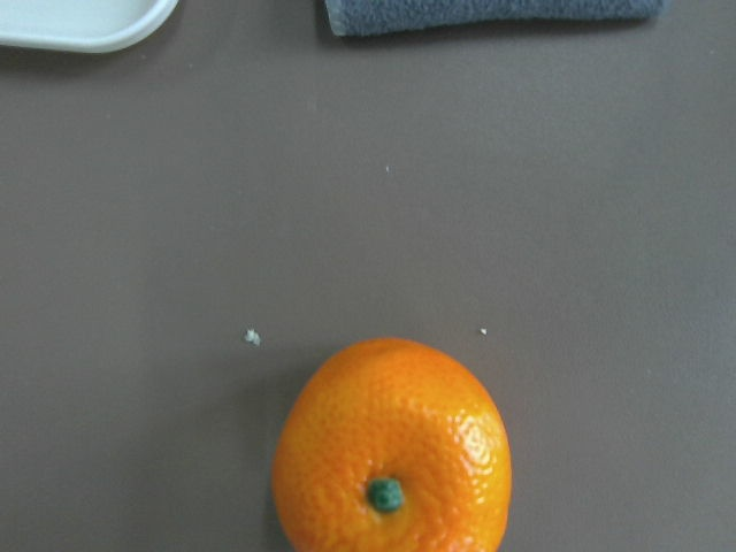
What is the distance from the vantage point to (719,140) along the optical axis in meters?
0.191

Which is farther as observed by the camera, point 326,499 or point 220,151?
point 220,151

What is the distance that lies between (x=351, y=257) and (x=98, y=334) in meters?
0.103

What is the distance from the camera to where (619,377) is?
7.43 inches

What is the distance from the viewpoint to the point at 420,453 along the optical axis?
0.138 m

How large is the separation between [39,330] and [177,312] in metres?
0.056

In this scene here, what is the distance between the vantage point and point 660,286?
0.190m

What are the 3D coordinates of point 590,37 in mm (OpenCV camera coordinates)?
(82, -88, 198)

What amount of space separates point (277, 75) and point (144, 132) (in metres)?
0.057

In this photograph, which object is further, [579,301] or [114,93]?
[114,93]

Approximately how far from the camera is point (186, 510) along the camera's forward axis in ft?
0.650

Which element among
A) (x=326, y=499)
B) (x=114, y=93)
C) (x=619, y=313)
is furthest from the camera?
(x=114, y=93)

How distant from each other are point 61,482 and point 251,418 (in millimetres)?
78

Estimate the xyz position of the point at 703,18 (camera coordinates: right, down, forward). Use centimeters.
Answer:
(12.3, -9.4, 19.5)

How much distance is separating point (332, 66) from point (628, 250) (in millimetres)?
130

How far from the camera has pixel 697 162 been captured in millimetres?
191

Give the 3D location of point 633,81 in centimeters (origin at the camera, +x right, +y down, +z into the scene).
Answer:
(9.7, -7.1, 19.5)

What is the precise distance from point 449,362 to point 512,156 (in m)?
0.085

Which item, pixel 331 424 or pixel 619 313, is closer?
pixel 331 424

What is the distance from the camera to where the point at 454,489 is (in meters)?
0.136

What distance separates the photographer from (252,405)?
0.199 metres

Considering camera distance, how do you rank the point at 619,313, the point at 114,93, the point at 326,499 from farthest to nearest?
1. the point at 114,93
2. the point at 619,313
3. the point at 326,499

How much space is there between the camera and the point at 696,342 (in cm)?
18.7
